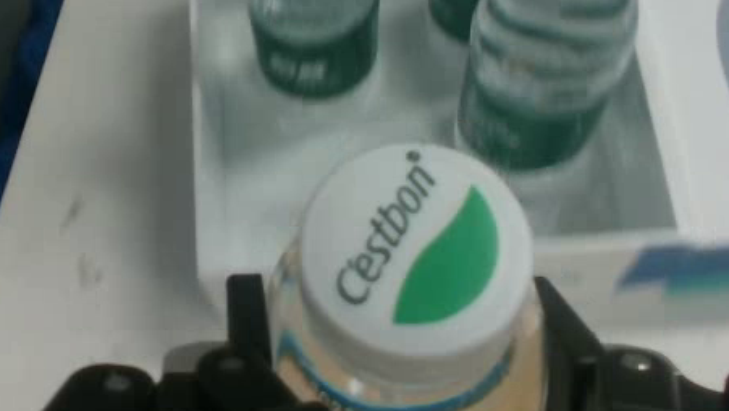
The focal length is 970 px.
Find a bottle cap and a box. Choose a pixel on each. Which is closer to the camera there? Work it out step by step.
Bottle cap: at (416, 246), depth ≈ 14.0 cm
Box: at (642, 246), depth ≈ 38.9 cm
Compare the depths: 14.0 < 38.9
Closer to the camera: bottle cap
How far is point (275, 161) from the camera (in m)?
0.511
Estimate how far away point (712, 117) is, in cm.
40.7
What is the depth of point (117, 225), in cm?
51.3
